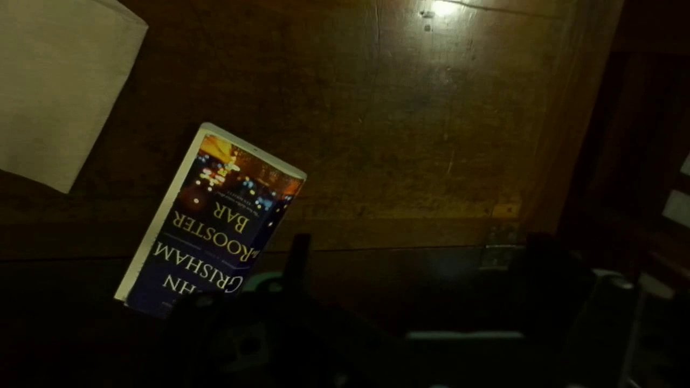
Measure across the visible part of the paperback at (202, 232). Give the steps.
Physical span ≈ 10.1 cm
Edges: (158, 209), (255, 259)
Span in pixels = √((255 - 158)² + (259 - 209)²) = 109 px
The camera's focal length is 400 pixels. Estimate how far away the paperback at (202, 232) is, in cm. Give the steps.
Distance from the camera = focal length · physical span / span in pixels = 400 · 10.1 / 109 = 37.1 cm
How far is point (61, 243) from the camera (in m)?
0.379
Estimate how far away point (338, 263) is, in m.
0.448
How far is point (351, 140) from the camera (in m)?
0.400
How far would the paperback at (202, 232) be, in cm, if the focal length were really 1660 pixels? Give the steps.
Distance from the camera = focal length · physical span / span in pixels = 1660 · 10.1 / 109 = 153.8 cm
